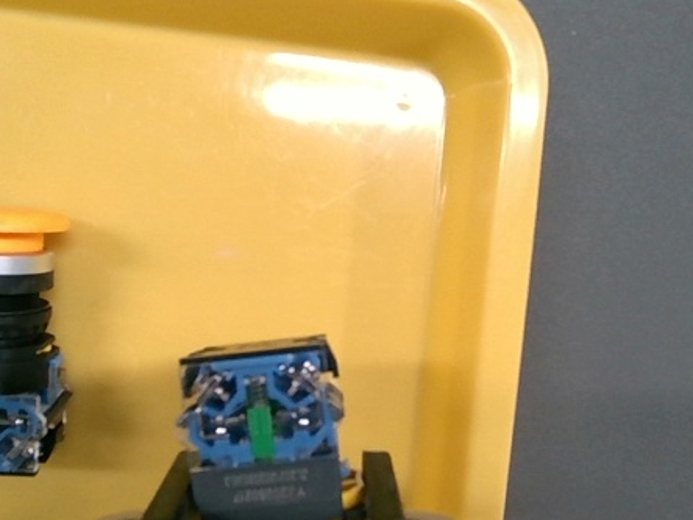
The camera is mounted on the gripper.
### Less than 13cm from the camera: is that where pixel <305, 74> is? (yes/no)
No

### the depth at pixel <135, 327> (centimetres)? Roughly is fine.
20cm

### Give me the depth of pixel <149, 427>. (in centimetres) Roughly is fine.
20cm

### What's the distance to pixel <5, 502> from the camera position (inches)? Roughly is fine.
8in

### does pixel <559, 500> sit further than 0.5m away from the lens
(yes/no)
No

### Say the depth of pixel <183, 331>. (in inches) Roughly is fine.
8in

